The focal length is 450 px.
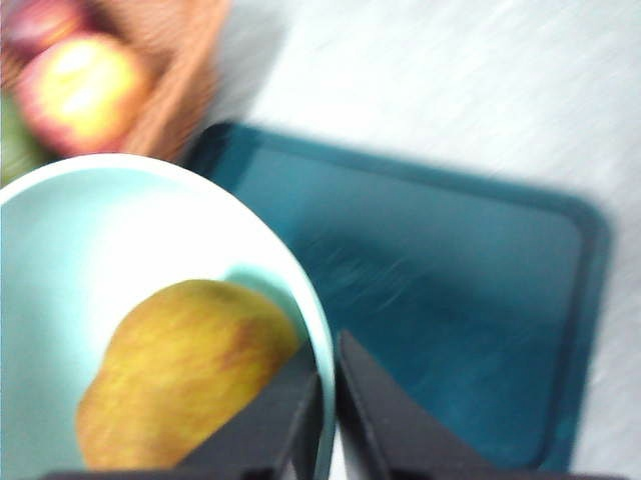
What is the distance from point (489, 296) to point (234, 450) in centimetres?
20.7

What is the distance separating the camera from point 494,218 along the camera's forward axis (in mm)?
264

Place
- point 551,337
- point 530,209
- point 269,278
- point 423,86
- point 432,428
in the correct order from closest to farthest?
point 432,428 < point 269,278 < point 551,337 < point 530,209 < point 423,86

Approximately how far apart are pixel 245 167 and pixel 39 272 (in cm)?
18.2

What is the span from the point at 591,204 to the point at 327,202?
0.151 m

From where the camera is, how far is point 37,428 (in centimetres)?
13.6

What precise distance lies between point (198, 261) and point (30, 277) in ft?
0.160

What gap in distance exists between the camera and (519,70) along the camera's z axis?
0.975ft

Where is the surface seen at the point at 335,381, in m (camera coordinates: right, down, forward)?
(0.002, 0.034, 0.106)

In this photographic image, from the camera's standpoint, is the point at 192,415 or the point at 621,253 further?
the point at 621,253

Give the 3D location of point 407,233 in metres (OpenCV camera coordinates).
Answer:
(0.047, -0.003, 0.270)

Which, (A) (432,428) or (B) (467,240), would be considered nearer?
(A) (432,428)

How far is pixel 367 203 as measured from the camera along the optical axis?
0.281 meters

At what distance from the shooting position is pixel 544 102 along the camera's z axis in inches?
11.28

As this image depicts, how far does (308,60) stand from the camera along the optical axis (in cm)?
33.0

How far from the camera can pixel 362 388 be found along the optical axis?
0.294 ft

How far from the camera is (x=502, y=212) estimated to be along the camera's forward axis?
26.4 centimetres

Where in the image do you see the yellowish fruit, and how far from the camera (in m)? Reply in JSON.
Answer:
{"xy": [184, 376], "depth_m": 0.107}
